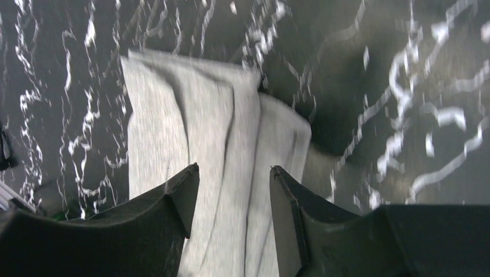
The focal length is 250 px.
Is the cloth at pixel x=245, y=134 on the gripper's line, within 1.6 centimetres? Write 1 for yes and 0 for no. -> 0
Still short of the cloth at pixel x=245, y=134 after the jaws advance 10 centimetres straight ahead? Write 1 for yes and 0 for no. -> 0
